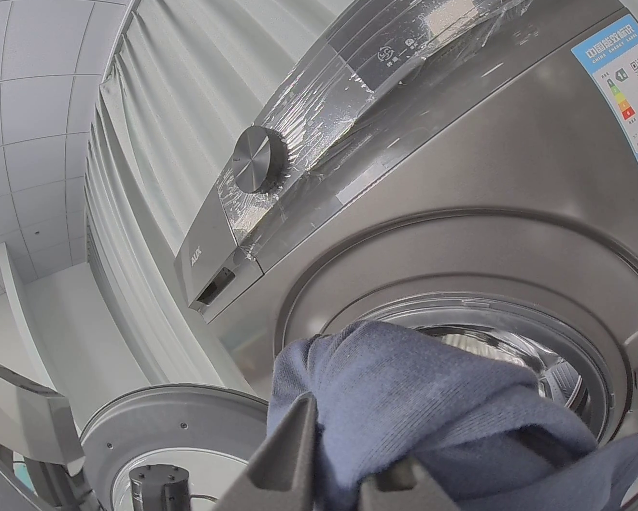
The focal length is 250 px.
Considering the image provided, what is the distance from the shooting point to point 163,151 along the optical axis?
47.31 inches

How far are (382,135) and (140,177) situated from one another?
5.268 ft

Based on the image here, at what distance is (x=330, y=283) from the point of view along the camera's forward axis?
235mm

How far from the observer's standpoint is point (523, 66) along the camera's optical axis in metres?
0.10

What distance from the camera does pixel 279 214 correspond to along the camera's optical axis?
222 millimetres

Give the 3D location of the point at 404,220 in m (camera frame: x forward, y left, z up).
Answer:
(0.170, -0.060, 0.025)

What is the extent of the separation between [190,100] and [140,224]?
0.78 m

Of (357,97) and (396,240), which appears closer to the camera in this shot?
(357,97)

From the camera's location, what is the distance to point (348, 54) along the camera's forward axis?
0.486 ft

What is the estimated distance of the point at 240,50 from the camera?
0.78m

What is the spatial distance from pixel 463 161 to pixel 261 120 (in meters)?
0.17

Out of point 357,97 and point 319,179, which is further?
point 319,179

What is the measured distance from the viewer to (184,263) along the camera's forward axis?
36.2 cm

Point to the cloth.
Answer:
[443,414]

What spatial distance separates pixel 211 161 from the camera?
102.9cm

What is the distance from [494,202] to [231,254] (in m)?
0.25

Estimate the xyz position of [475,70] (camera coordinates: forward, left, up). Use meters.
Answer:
(0.112, -0.091, 0.110)

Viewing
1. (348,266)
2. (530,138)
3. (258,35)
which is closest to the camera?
(530,138)
